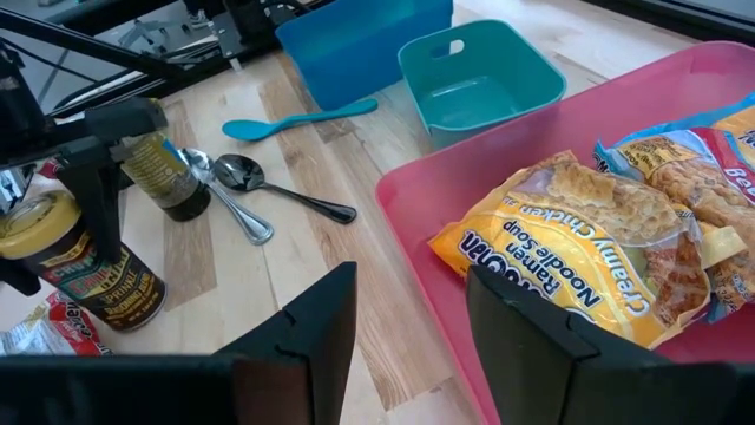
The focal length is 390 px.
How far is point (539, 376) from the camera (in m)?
0.067
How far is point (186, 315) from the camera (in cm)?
29.7
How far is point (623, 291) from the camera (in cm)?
18.3
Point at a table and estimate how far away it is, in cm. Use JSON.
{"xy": [195, 316], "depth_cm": 29.5}
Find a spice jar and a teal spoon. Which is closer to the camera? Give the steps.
Spice jar: at (165, 177), depth ≈ 33.9 cm
Teal spoon: at (295, 115), depth ≈ 45.3 cm
Comparison: 33.9 < 45.3
Answer: spice jar
